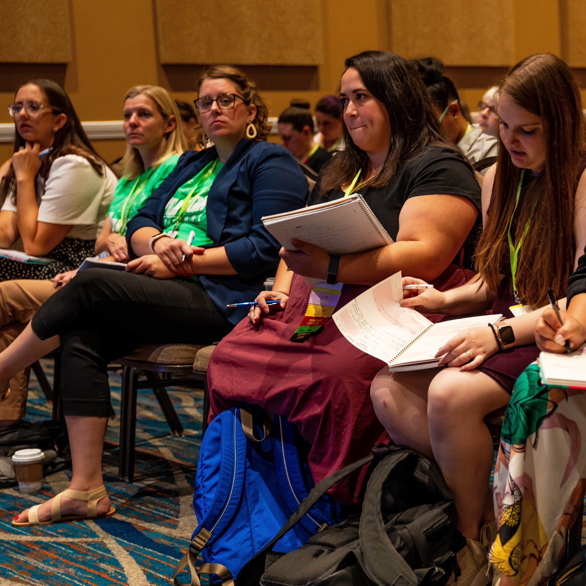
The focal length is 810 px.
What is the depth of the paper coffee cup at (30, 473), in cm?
270.5
